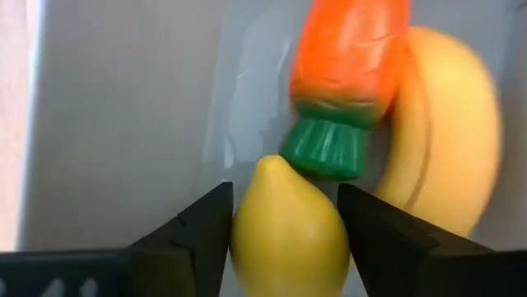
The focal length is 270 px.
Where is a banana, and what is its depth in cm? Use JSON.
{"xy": [438, 180], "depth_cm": 8.7}
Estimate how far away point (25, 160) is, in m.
0.139
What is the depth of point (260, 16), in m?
0.118
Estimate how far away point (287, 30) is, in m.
0.117
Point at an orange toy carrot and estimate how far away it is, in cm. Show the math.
Pixel: (348, 58)
Edges: (291, 73), (392, 95)
Span in the image = √((392 - 291)² + (95 - 73)²) = 103 px
Real span ≈ 3.4 cm
Depth = focal length · real span / span in the image = 270 · 3.4 / 103 = 8.9 cm
